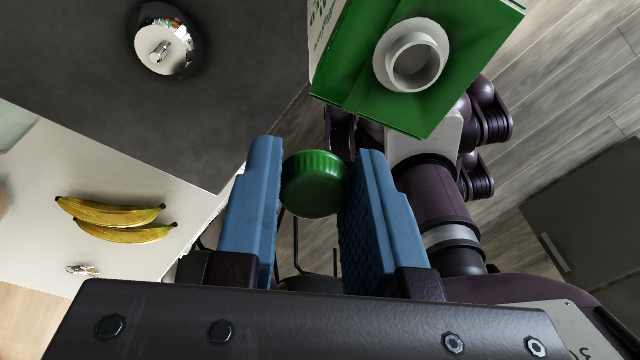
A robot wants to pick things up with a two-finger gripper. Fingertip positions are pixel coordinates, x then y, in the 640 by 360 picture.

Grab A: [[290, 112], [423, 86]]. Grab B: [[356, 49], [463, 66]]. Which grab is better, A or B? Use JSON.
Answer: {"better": "B", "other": "finger_hits_object"}

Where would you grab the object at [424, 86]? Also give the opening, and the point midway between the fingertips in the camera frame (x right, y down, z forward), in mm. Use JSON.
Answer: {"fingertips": [[365, 88], [461, 23]], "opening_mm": 44, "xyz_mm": [38, -51, 141]}

